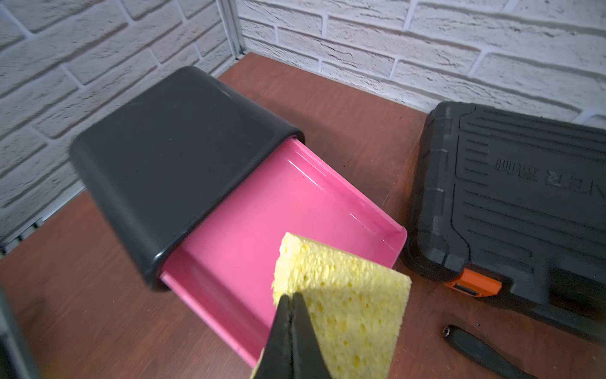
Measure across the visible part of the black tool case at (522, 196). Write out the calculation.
Real span ~ 27.7 cm
Endpoints: (500, 307), (538, 117)
Span in pixels = sqrt((538 - 500)**2 + (307 - 117)**2) = 194 px
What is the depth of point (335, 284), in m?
0.10
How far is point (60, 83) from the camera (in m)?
0.41
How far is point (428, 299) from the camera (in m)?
0.29
